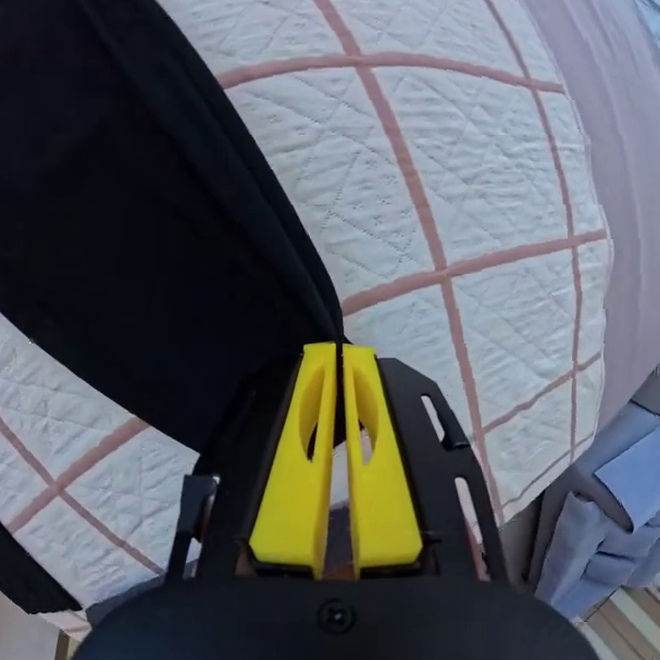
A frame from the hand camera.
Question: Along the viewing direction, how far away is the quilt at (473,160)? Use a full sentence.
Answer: The distance between the lens and the quilt at (473,160) is 0.204 m.

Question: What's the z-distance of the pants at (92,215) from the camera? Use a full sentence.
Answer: In this image, the depth of the pants at (92,215) is roughly 0.147 m.

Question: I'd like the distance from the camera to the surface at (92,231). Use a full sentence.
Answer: As far as I can tell, the surface at (92,231) is 0.150 m from the camera.

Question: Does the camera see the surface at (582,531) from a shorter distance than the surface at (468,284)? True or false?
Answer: False.

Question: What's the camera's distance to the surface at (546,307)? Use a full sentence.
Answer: Relative to the camera, the surface at (546,307) sits at a depth of 0.261 m.

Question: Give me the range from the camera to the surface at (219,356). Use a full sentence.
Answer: The surface at (219,356) sits 0.192 m from the camera.

